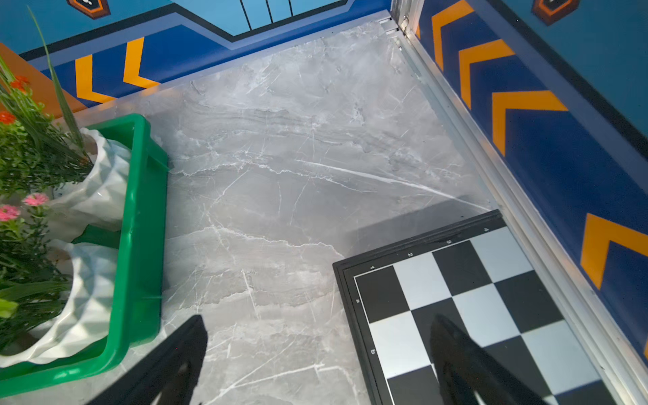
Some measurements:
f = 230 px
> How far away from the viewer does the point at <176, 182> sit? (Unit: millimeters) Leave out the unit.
304
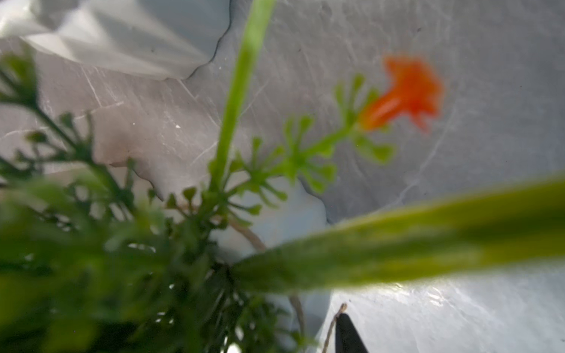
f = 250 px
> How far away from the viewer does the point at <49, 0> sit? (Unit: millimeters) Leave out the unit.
92
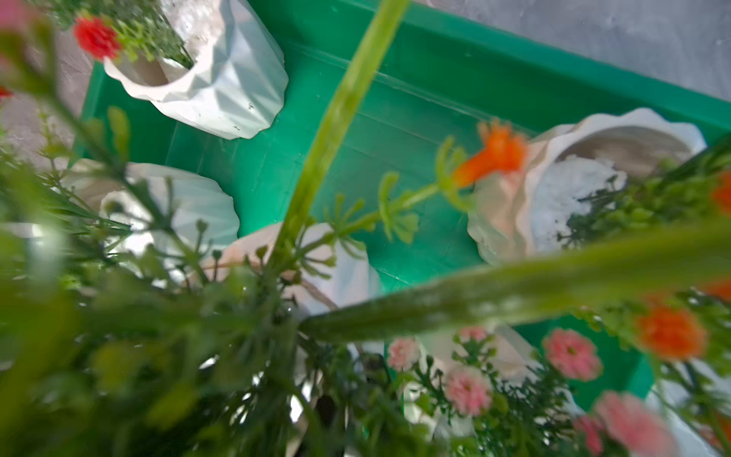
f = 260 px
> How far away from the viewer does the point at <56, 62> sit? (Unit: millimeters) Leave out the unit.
251
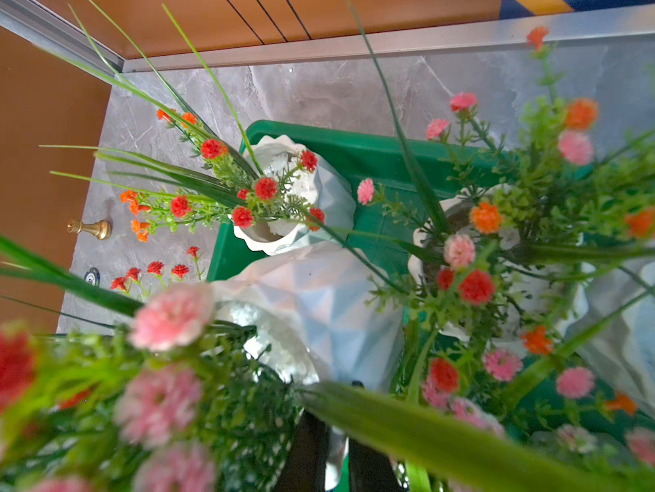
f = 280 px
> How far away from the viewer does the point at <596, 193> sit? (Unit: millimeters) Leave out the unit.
80
